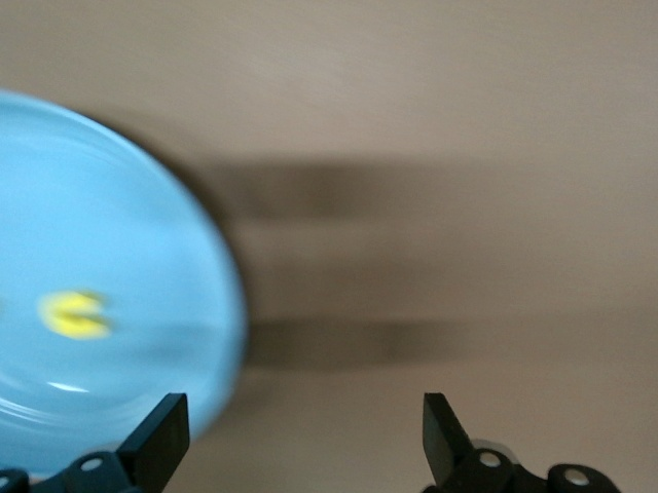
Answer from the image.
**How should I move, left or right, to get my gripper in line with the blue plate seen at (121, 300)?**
Going by the photo, left.

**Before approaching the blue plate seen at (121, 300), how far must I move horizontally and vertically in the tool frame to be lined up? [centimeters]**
It's 10.0 centimeters left and 3.2 centimeters up in the gripper's frame.

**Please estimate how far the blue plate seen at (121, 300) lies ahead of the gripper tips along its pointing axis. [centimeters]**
Roughly 4.6 centimeters.

